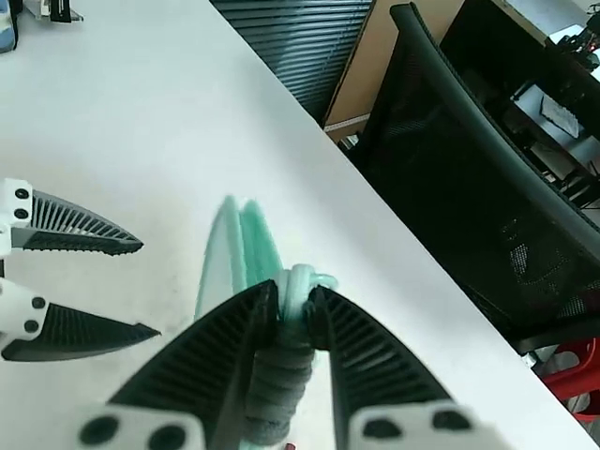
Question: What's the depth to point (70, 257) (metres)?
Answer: 0.379 metres.

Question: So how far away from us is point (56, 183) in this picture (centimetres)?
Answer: 40.9 centimetres.

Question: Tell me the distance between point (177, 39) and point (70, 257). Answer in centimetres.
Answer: 35.2 centimetres.

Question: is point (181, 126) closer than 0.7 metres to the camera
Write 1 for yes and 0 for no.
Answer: 1

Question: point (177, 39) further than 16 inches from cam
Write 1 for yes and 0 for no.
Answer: 1

